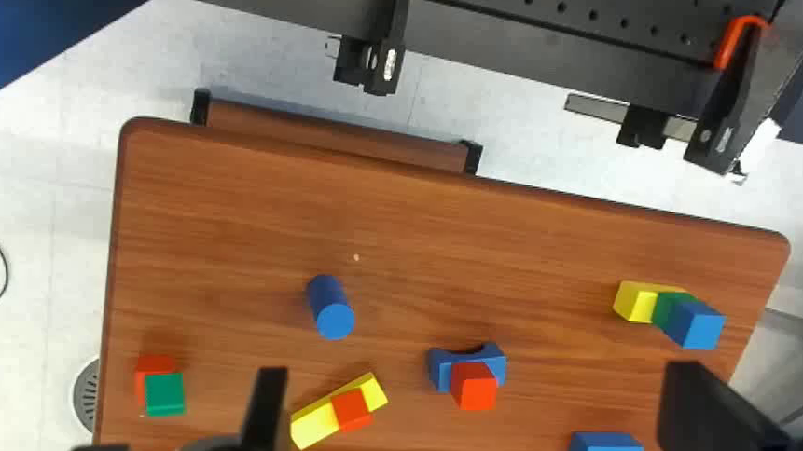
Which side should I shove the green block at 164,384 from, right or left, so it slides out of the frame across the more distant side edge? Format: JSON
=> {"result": "left"}
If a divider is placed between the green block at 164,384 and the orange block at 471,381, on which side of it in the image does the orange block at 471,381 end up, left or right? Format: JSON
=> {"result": "right"}
